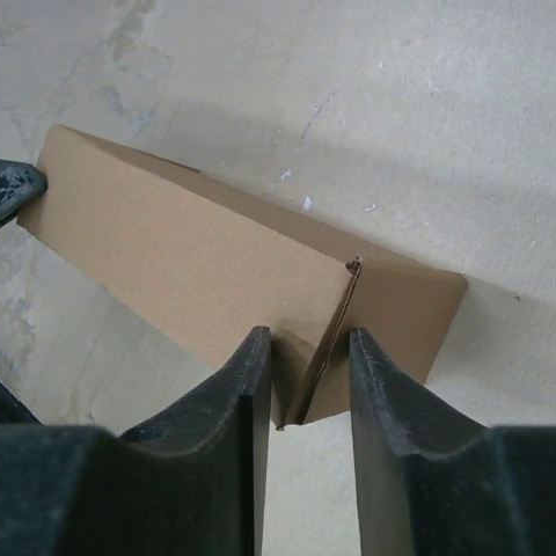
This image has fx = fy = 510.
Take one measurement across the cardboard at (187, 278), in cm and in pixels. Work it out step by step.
Physical span ≈ 20.1 cm
Opposite edges: (22, 213), (427, 373)
Span in the image = √((427 − 22)² + (373 − 213)²) = 435 px
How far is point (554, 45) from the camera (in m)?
0.194
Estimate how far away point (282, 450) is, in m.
0.263
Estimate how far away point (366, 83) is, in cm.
24.0
